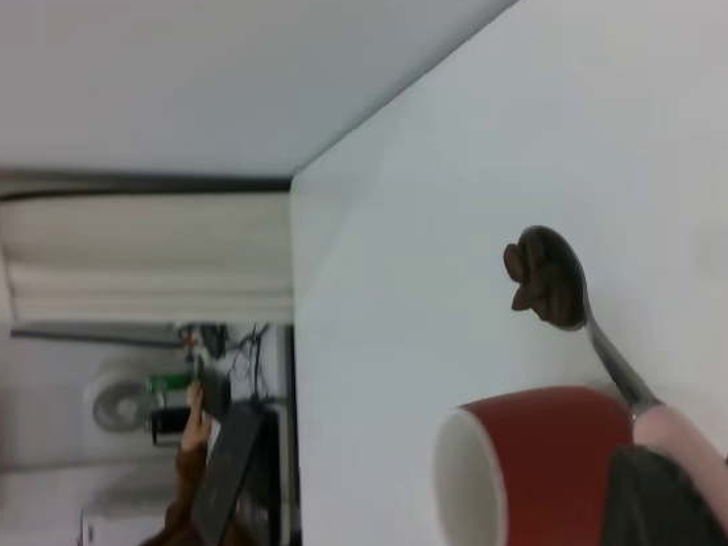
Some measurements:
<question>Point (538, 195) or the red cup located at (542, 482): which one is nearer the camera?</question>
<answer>the red cup located at (542, 482)</answer>
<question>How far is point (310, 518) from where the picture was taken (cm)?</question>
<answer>96.5 centimetres</answer>
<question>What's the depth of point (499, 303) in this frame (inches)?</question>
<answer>20.4 inches</answer>
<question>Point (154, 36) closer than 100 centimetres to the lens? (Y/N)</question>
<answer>Y</answer>
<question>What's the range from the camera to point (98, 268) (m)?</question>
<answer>1.010 metres</answer>
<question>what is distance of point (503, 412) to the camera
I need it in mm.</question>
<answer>370 millimetres</answer>
